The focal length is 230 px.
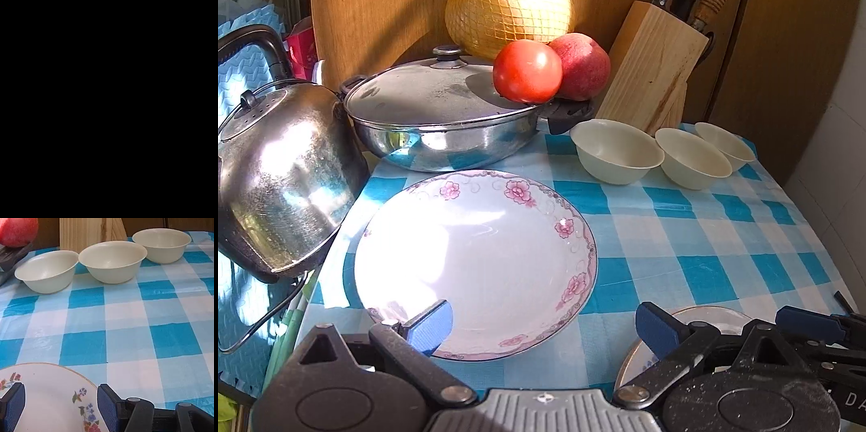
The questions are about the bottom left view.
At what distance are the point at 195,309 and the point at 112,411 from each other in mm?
262

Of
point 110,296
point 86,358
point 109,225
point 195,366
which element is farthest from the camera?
point 109,225

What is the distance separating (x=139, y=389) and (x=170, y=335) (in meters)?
0.09

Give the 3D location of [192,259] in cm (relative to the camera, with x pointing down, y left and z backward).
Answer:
(-13.2, -17.8, -44.1)

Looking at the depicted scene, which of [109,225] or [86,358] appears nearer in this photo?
[86,358]

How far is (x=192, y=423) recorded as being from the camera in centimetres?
8.1

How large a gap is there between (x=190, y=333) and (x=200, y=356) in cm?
4.0

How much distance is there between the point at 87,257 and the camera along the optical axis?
409 millimetres

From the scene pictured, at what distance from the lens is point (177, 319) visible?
30.7cm

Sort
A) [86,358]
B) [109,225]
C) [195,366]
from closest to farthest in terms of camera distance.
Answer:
1. [195,366]
2. [86,358]
3. [109,225]

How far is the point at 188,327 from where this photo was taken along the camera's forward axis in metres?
0.29

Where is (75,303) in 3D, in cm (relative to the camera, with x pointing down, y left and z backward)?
(-3.4, 4.9, -36.3)

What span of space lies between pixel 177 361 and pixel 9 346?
22.0cm

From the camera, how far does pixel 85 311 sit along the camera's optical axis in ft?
1.13

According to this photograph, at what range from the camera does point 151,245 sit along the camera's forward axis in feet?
1.52

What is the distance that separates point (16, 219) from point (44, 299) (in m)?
0.15

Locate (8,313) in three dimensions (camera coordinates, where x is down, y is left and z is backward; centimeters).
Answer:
(-2.0, 16.3, -36.6)

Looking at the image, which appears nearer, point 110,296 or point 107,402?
point 107,402

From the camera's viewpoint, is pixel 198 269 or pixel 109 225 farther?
pixel 109 225

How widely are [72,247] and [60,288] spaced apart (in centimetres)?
15.0

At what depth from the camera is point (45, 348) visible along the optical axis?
0.29 meters

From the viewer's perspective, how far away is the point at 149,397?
222 mm

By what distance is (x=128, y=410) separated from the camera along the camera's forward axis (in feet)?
0.31
